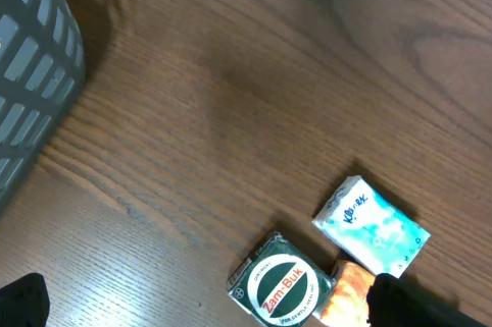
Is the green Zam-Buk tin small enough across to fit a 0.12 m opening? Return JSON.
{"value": true}

